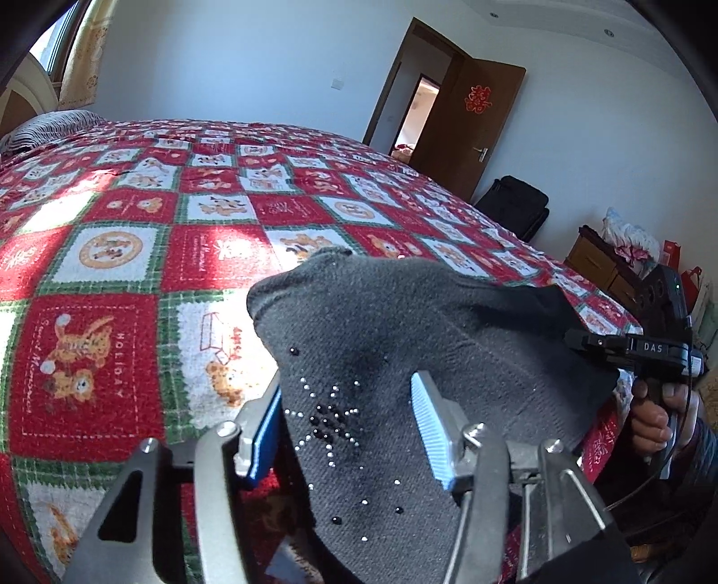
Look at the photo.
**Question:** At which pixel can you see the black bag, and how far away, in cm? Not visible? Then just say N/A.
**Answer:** [516, 206], 187.1 centimetres

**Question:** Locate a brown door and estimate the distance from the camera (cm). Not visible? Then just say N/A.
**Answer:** [471, 126], 206.6 centimetres

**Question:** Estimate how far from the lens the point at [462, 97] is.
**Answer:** approximately 206.1 centimetres

